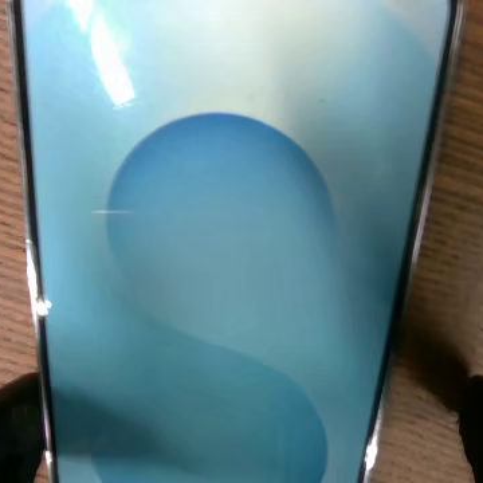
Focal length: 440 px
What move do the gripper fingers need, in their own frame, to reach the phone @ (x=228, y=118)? Left: 0.5 centimeters, up: 5.8 centimeters and forward: 0.9 centimeters
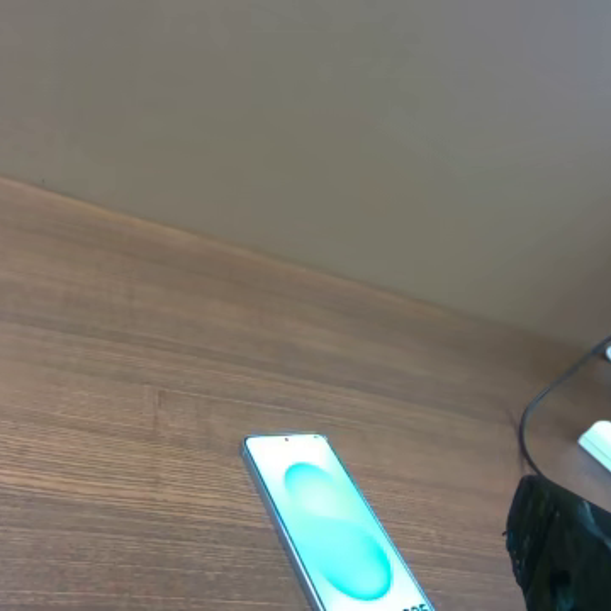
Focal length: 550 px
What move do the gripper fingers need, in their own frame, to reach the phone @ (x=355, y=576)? Right: 5.9 centimeters, down: 19.8 centimeters and forward: 13.8 centimeters
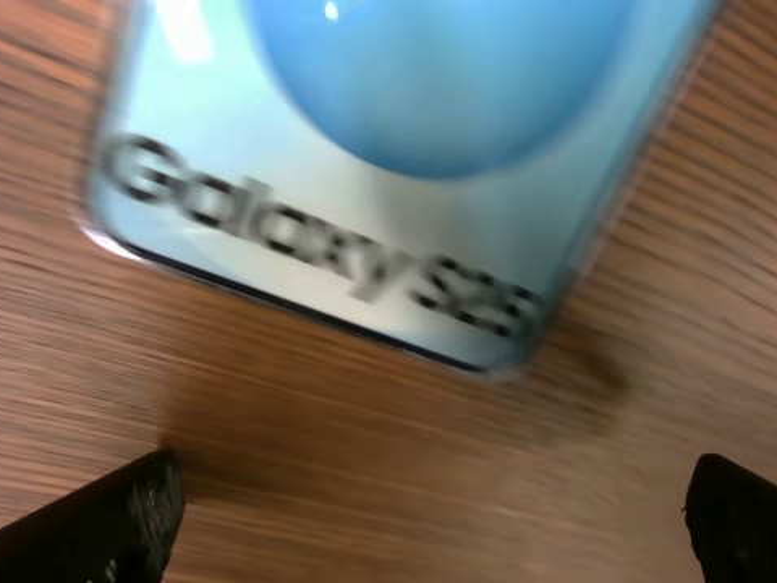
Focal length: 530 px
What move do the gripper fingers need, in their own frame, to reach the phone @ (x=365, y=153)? Left: 1.1 centimeters, up: 5.6 centimeters and forward: 1.0 centimeters
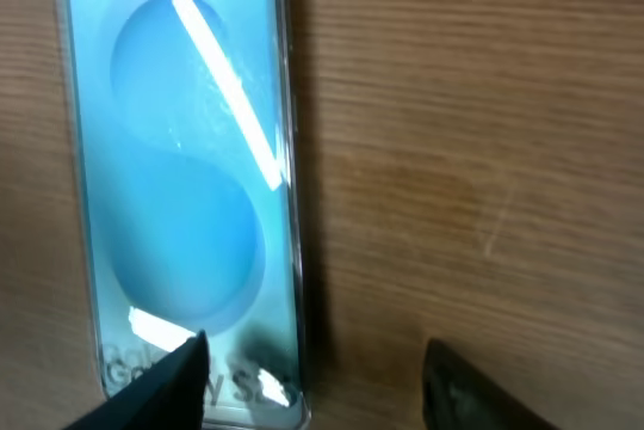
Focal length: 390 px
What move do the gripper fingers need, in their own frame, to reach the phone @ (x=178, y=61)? Left: 3.8 centimeters, up: 6.5 centimeters and forward: 4.0 centimeters
